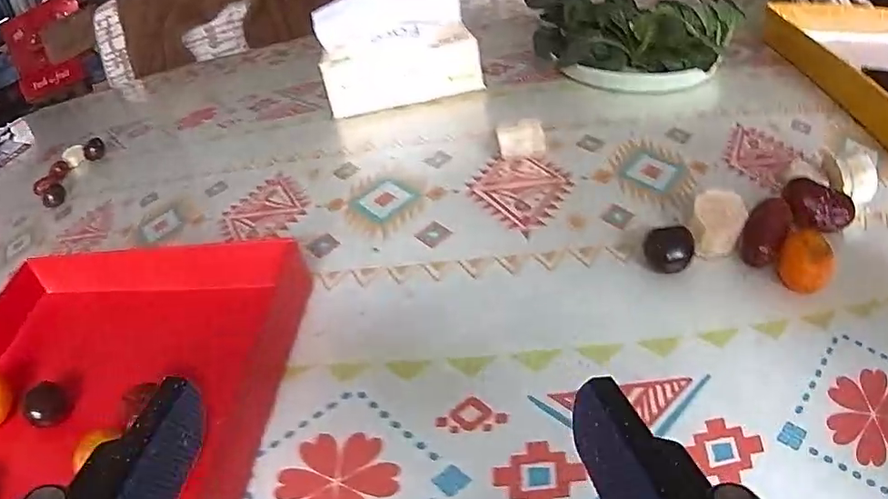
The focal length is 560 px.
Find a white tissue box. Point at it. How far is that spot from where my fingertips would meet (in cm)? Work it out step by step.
Where the fingertips would meet: at (388, 377), depth ≈ 13.1 cm
White tissue box: at (364, 80), depth ≈ 47.6 cm
Forward = object depth − fingertip depth = 47.6 − 13.1 = 34.5 cm
Right of the fingertips ≈ -2.2 cm
Down from the fingertips ≈ -16.7 cm
Straight-line distance = √(forward² + right² + down²) = √(34.5² + (-2.2)² + (-16.7)²) = 38.4 cm
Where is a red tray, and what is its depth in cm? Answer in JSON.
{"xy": [106, 323], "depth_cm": 33.5}
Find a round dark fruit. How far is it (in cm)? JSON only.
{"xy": [672, 244], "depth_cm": 26.3}
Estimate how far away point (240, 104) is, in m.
0.60
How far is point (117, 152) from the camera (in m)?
0.58
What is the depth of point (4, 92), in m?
3.03
